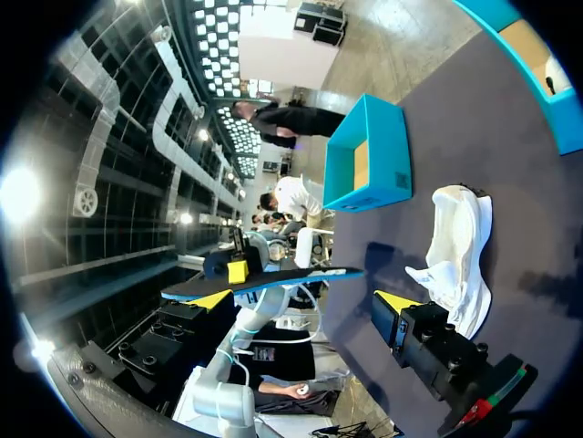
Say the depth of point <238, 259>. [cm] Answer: About 29 cm from the camera.
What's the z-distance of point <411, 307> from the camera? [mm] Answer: Close to 73 mm.
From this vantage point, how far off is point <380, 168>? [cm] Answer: I'd estimate 43 cm.
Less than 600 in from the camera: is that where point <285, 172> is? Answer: yes
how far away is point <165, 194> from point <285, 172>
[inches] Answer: That's roughly 175 in.
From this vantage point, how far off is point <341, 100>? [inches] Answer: That's 130 in.
